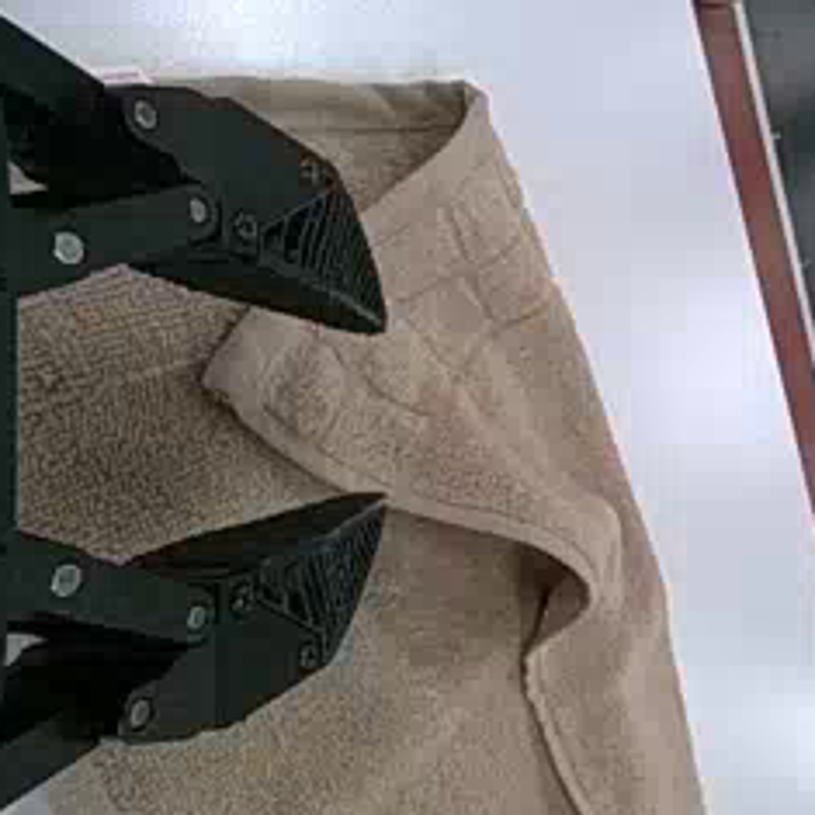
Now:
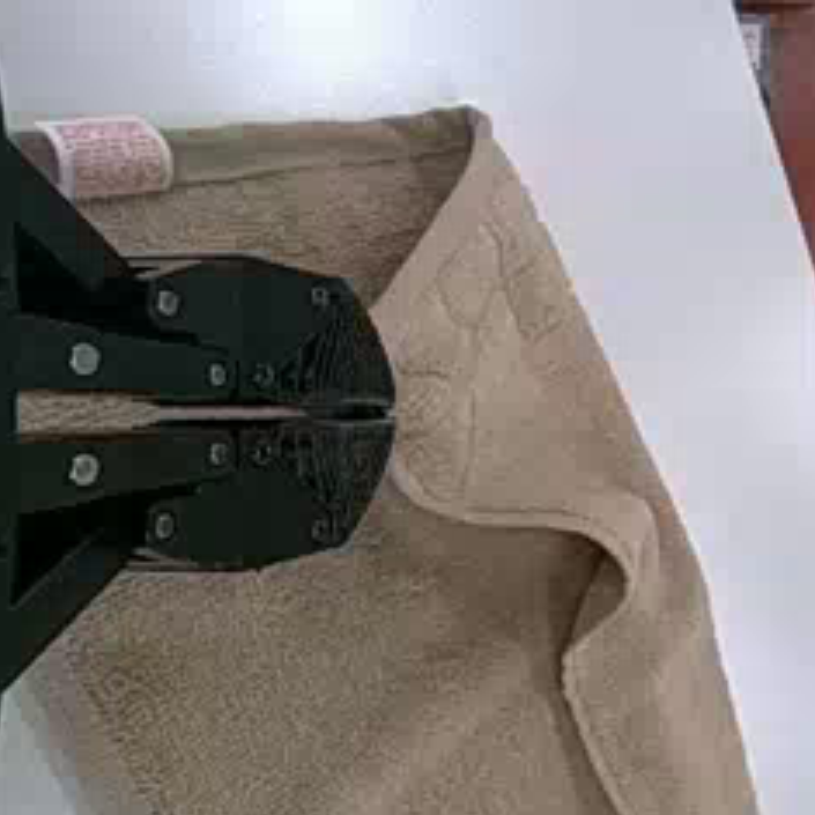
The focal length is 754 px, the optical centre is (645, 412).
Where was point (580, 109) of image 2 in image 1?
[550, 92]
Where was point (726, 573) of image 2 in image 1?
[672, 567]
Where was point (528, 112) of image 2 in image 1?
[501, 91]
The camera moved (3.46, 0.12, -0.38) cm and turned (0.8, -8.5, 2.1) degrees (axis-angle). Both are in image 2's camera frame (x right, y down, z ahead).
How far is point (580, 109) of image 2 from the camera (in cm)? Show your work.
Match in image 1: (550, 92)
Lens distortion: small
Without the rotation = (550, 92) rotated by (-0.8, 8.5, -2.1) degrees = (651, 109)
Parallax in x = 651 - 580 = 71 px
Pixels from centre = 651 - 645 = 6 px
Depth = (focal length * move right - pixels from centre * move ahead) / parallax = (754 * 3.46 - 6 * (-0.38)) / 71 = (2608.84 - (-2.28)) / 71 = 2611.12 / 71 = 36.8 cm
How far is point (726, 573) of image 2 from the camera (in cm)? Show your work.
Match in image 1: (672, 567)
Lens distortion: small
Without the rotation = (672, 567) rotated by (-0.8, 8.5, -2.1) degrees = (792, 578)
Parallax in x = 792 - 726 = 66 px
Pixels from centre = 792 - 645 = 147 px
Depth = (focal length * move right - pixels from centre * move ahead) / parallax = (754 * 3.46 - 147 * (-0.38)) / 66 = (2608.84 - (-55.86)) / 66 = 2664.7 / 66 = 40.4 cm
